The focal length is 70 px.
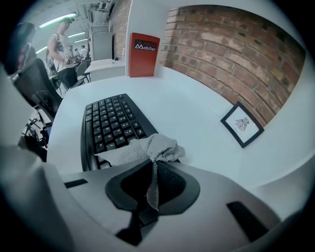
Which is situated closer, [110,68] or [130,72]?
[130,72]

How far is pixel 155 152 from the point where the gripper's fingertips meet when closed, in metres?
0.015

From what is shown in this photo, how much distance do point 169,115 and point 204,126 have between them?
12.4 centimetres

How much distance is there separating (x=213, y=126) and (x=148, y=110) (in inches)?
9.32

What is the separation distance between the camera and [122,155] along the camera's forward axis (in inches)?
4.07

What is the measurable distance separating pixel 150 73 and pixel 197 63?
0.303m

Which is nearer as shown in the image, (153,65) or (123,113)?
(123,113)

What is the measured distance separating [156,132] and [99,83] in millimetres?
411

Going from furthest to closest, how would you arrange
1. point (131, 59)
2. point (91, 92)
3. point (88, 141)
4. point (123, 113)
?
point (131, 59), point (91, 92), point (123, 113), point (88, 141)

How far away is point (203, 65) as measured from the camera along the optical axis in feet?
0.993

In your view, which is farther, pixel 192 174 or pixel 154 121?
pixel 154 121

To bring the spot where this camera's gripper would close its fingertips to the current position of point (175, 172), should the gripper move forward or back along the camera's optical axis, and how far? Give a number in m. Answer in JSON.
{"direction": "back", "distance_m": 0.040}

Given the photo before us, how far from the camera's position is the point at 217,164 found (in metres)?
0.142

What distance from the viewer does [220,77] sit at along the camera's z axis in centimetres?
26.7

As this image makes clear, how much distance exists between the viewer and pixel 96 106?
0.170 m

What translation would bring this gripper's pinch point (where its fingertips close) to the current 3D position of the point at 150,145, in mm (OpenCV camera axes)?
(-2, -20, 2)

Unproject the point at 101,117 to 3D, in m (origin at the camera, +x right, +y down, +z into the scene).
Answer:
(-0.128, -0.013, 0.148)

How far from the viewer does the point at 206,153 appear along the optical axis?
0.158 meters

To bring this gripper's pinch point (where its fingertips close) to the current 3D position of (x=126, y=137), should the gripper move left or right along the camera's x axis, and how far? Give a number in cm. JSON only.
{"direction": "left", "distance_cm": 4.8}

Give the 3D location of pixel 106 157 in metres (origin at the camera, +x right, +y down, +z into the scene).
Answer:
(-0.084, 0.056, 0.104)

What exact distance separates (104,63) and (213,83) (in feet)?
4.409

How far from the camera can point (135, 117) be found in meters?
0.163

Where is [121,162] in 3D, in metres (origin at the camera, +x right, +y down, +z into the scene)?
(-0.054, 0.059, 0.099)

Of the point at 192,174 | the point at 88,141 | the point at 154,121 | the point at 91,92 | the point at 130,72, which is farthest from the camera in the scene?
the point at 130,72

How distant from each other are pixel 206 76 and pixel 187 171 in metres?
0.464

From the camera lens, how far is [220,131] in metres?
0.223

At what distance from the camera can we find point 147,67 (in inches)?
16.04
